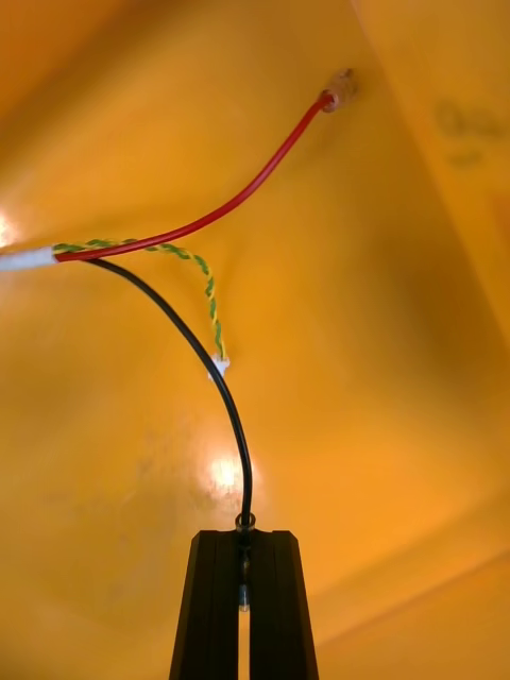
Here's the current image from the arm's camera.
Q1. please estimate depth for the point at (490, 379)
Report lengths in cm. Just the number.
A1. 15.9

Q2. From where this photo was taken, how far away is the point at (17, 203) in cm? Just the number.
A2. 11.6

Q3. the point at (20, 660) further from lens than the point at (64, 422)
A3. Yes

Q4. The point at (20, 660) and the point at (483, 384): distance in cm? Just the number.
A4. 25.1

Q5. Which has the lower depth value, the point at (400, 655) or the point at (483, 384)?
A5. point at (483, 384)

